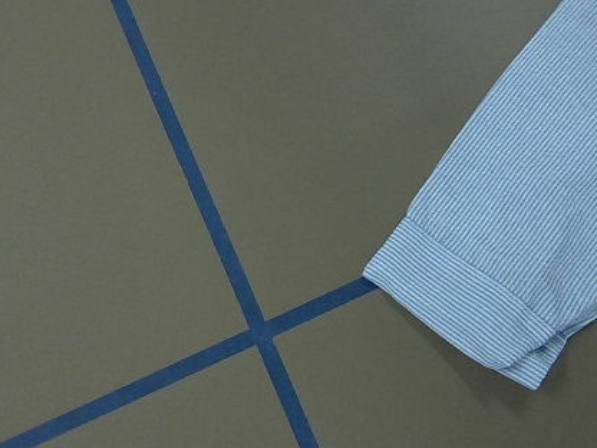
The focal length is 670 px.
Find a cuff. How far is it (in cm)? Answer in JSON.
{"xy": [464, 305], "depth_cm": 37.9}
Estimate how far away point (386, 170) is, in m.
0.41
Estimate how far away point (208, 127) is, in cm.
41.7
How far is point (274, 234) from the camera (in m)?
0.40
